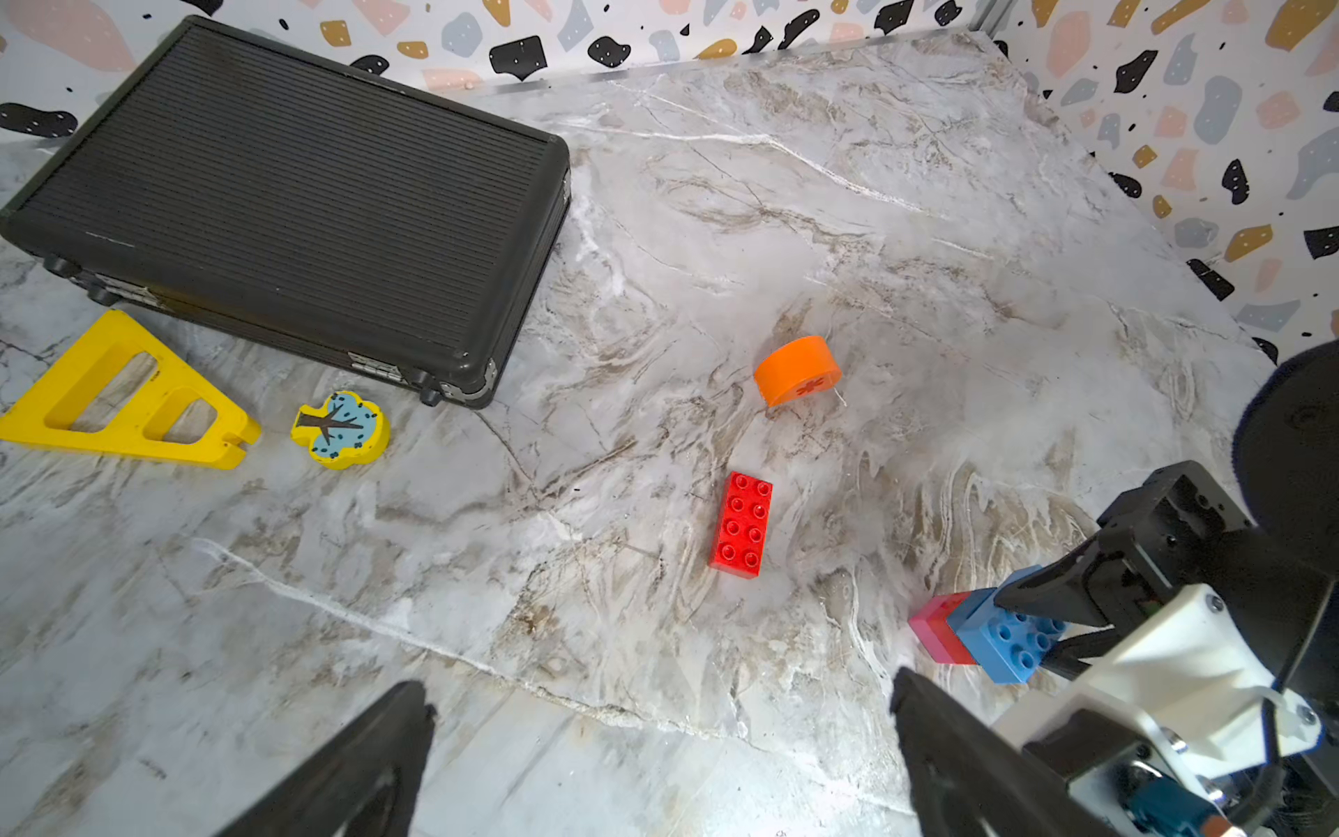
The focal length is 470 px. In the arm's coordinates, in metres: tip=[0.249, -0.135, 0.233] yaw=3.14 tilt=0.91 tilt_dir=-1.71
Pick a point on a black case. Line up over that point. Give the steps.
Black case: pixel (289, 189)
Where the gripper would land: (603, 676)
Offset right in the picture: about -0.226 m
Offset up in the picture: about 0.282 m
Picture right, in the arm's axes = (cos(yaw), sin(yaw)) = (cos(3.14), sin(3.14)) = (-1.000, 0.002)
Picture up, in the arm's axes = (-sin(yaw), cos(yaw)) = (-0.002, -1.000)
Move = offset right * picture right + offset up * picture up = -0.226 * (-1.000, 0.002) + 0.282 * (-0.002, -1.000) = (0.225, -0.282) m
Target = tip + move = (0.249, -0.135) + (0.225, -0.282) = (0.474, -0.417) m
Length of the move = sqrt(0.225^2 + (-0.282)^2) = 0.361 m
Lined up already (within 0.02 m)? 0.361 >= 0.02, so no
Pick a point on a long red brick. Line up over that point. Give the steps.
Long red brick: pixel (740, 526)
Where the gripper would land: (603, 676)
Offset right in the picture: about 0.090 m
Offset up in the picture: about 0.087 m
Picture right, in the arm's axes = (cos(yaw), sin(yaw)) = (cos(3.14), sin(3.14)) = (-1.000, 0.002)
Picture up, in the arm's axes = (-sin(yaw), cos(yaw)) = (-0.002, -1.000)
Move = offset right * picture right + offset up * picture up = 0.090 * (-1.000, 0.002) + 0.087 * (-0.002, -1.000) = (-0.090, -0.087) m
Target = tip + move = (0.249, -0.135) + (-0.090, -0.087) = (0.159, -0.222) m
Length of the move = sqrt((-0.090)^2 + (-0.087)^2) = 0.125 m
Lined up already (within 0.02 m)? 0.125 >= 0.02, so no
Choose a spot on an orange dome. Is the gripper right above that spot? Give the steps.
Orange dome: pixel (796, 370)
Where the gripper would land: (603, 676)
Offset right in the picture: about 0.138 m
Offset up in the picture: about 0.198 m
Picture right, in the arm's axes = (cos(yaw), sin(yaw)) = (cos(3.14), sin(3.14)) = (-1.000, 0.002)
Picture up, in the arm's axes = (-sin(yaw), cos(yaw)) = (-0.002, -1.000)
Move = offset right * picture right + offset up * picture up = 0.138 * (-1.000, 0.002) + 0.198 * (-0.002, -1.000) = (-0.138, -0.198) m
Target = tip + move = (0.249, -0.135) + (-0.138, -0.198) = (0.111, -0.333) m
Length of the move = sqrt((-0.138)^2 + (-0.198)^2) = 0.241 m
Lined up (within 0.02 m)? 0.241 >= 0.02, so no
